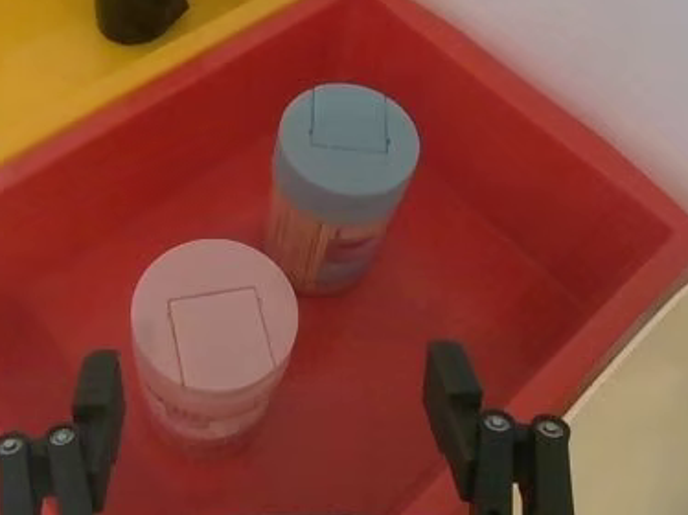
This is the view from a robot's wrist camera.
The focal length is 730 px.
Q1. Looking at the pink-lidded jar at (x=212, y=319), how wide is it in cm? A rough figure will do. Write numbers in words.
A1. five centimetres

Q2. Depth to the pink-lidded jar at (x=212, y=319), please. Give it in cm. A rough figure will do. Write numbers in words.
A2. twenty-one centimetres

